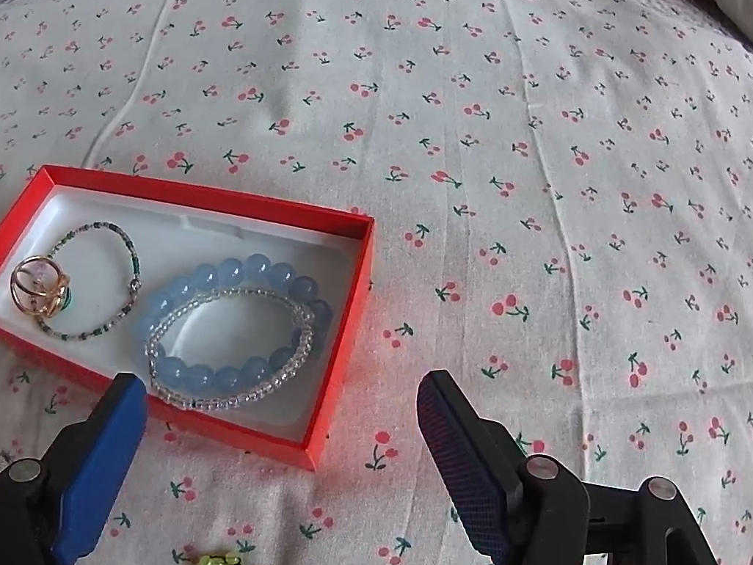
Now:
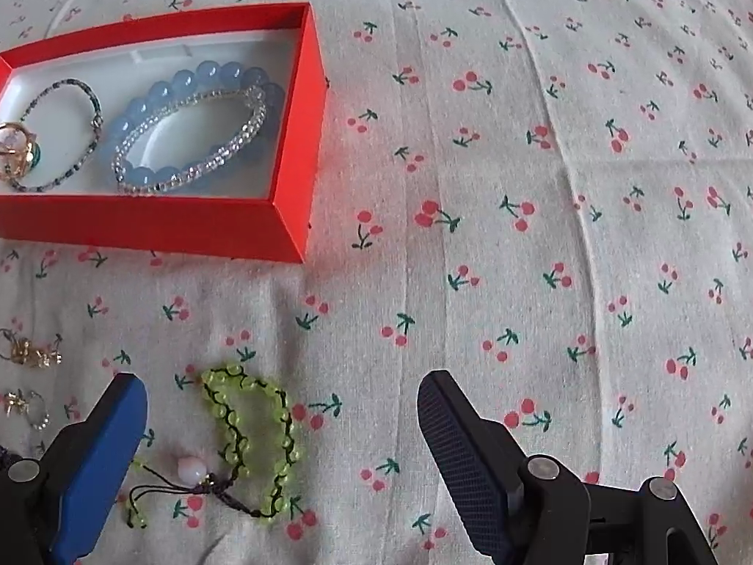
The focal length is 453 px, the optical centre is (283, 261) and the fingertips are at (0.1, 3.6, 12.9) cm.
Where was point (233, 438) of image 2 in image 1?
out of view
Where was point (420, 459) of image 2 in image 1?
out of view
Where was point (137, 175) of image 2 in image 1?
[169, 366]
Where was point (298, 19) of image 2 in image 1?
[360, 233]
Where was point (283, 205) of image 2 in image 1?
[313, 443]
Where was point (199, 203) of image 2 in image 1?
[233, 430]
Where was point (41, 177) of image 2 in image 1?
[68, 324]
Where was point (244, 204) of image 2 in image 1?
[276, 440]
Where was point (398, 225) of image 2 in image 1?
[413, 452]
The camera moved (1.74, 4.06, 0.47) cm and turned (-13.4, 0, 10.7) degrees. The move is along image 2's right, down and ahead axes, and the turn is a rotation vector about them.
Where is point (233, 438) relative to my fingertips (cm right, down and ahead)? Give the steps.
Match in image 1: out of view, so can't triangulate
Depth ≈ 16.1 cm
Right of the camera ≈ -1.9 cm
Down from the camera ≈ 6.7 cm
Offset = (right, down, depth) - fingertips = (-1.9, 6.7, 16.1) - (0.1, 3.6, 12.9) = (-2.0, 3.1, 3.2) cm
If I closed now, would that point be between the fingertips? no
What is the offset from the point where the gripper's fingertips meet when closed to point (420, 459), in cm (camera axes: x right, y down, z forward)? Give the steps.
Match in image 1: out of view, so can't triangulate
Depth ≈ 14.5 cm
Right of the camera ≈ 4.9 cm
Down from the camera ≈ 7.1 cm
Offset = (right, down, depth) - fingertips = (4.9, 7.1, 14.5) - (0.1, 3.6, 12.9) = (4.8, 3.5, 1.6) cm
If I closed now, would that point be between the fingertips? no
